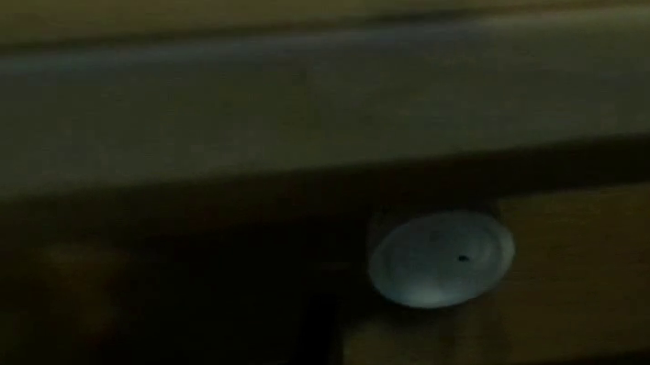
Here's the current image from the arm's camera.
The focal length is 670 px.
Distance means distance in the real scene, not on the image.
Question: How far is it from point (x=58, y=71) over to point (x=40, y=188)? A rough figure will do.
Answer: 22 mm

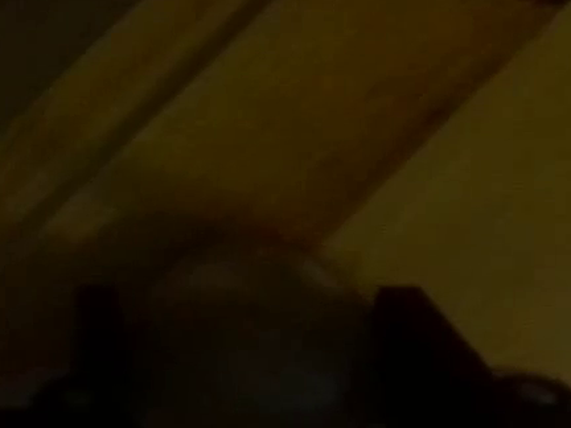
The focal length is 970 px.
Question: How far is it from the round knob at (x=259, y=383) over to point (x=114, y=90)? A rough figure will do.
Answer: 75 mm

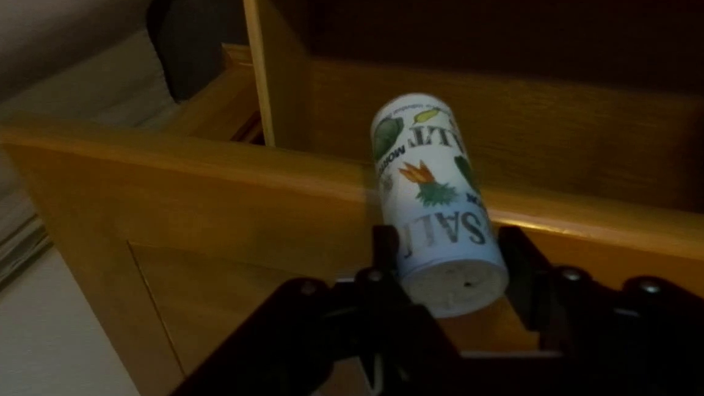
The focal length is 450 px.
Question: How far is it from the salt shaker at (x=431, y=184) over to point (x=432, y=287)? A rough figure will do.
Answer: 38 mm

